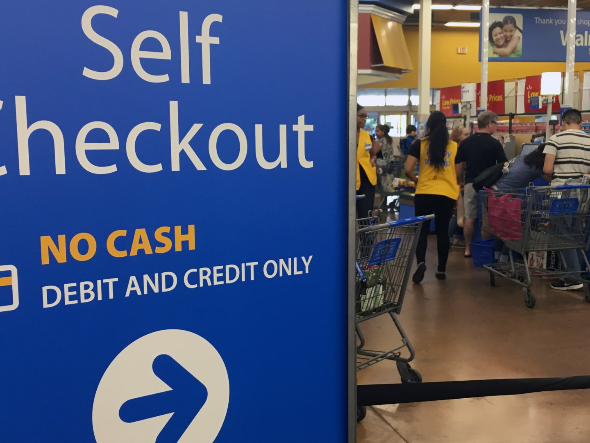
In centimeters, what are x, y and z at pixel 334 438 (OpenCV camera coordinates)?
(10, 54, 167)

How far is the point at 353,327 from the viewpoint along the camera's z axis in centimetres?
163

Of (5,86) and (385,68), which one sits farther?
(385,68)

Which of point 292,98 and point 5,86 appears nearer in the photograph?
point 5,86

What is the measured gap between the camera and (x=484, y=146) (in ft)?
22.2

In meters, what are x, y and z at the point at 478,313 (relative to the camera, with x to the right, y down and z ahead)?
(1.39, 0.70, 5.07)

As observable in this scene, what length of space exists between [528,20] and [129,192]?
41.5 feet

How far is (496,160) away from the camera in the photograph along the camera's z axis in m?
6.84

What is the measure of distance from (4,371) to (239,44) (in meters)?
0.81

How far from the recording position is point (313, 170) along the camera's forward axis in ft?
5.09

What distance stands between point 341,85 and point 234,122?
0.93 ft

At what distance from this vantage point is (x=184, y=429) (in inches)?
59.0

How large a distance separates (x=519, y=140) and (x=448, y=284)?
3.44 m

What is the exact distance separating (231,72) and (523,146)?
681cm

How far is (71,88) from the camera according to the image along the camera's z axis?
128cm

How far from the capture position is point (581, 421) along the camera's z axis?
312 cm

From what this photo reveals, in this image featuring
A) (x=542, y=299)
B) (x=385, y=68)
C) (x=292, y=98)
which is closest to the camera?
(x=292, y=98)

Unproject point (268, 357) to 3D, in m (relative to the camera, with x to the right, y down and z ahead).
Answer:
(-0.06, 0.32, 1.56)

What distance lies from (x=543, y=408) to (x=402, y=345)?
0.75 meters

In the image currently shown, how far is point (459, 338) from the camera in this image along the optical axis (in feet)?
14.5

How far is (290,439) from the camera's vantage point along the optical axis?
5.25ft

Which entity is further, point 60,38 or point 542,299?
point 542,299

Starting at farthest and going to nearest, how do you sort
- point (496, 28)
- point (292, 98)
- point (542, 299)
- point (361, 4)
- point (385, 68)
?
point (496, 28) → point (542, 299) → point (385, 68) → point (361, 4) → point (292, 98)
